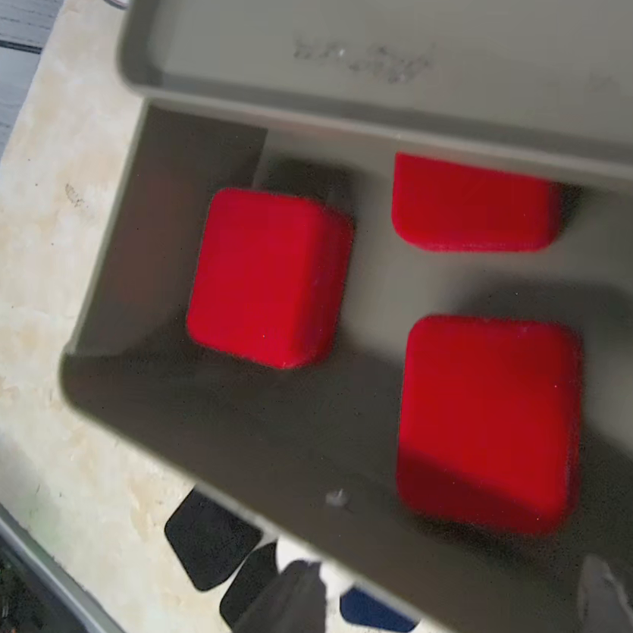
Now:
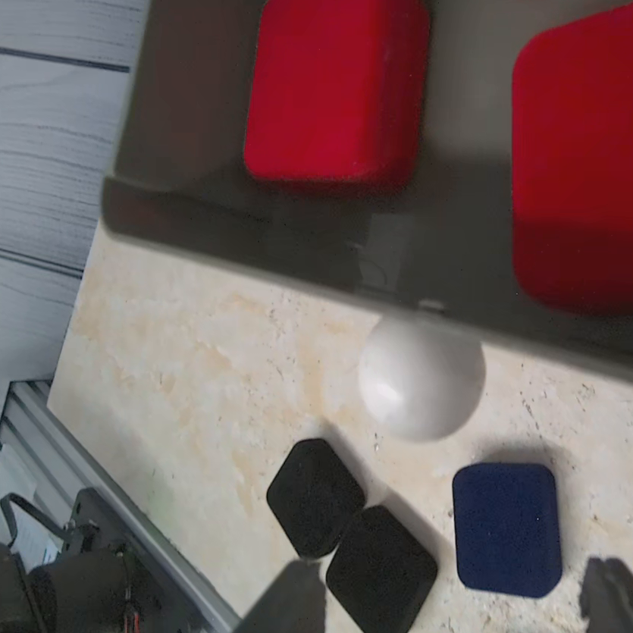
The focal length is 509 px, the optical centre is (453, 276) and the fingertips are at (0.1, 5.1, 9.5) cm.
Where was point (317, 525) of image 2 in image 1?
[215, 560]
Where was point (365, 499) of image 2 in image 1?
[260, 539]
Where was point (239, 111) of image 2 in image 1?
[192, 278]
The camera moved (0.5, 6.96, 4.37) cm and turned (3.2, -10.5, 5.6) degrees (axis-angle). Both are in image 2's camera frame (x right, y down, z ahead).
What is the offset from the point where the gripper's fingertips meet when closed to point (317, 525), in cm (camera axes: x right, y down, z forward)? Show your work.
Same point in image 1: (215, 560)
Lens distortion: small, but non-square pixels can throw off triangulation
Depth ≈ 32.3 cm
Right of the camera ≈ -8.7 cm
Down from the camera ≈ 14.7 cm
Offset = (right, down, depth) − fingertips = (-8.7, 14.7, 32.3) − (0.1, 5.1, 9.5) = (-8.8, 9.6, 22.8) cm
Between the fingers? no
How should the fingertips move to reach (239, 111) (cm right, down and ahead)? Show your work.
Same point in image 1: (192, 278)
Lens distortion: small
Without the rotation = (192, 278) rotated by (-3.2, 10.5, -5.6) degrees = (303, 325)
Shift in y = 325 − 111 = 214 px
Pixels from centre = 325 − 276 = 49 px
Depth = (focal length × move down − pixels from centre × move ahead) / shift = (509 × 6.96 − 49 × 4.37) / 214 = (3542.64 − 214.13) / 214 = 3328.51 / 214 = 15.6 cm
Right of the camera ≈ -6.6 cm
Down from the camera ≈ -4.7 cm
Offset = (right, down, depth) − fingertips = (-6.6, -4.7, 15.6) − (0.1, 5.1, 9.5) = (-6.7, -9.8, 6.1) cm
Between the fingers? no
